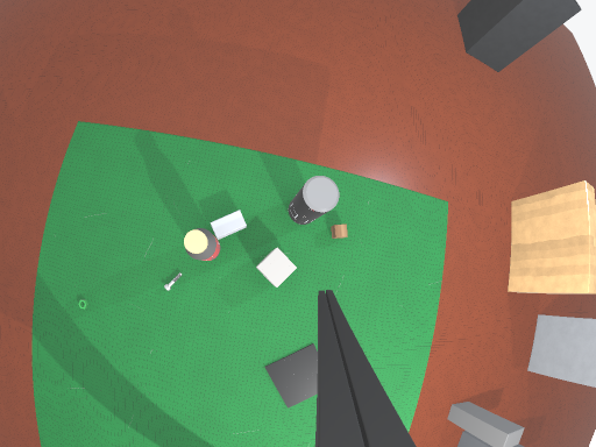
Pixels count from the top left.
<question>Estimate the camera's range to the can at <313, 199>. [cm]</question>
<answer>40 centimeters</answer>
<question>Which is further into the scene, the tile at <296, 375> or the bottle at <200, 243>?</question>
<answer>The tile</answer>
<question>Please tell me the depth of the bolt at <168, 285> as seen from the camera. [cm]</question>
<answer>46 centimeters</answer>
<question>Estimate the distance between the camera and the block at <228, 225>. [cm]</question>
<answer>47 centimeters</answer>
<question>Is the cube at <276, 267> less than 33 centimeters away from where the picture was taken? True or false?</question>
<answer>False</answer>
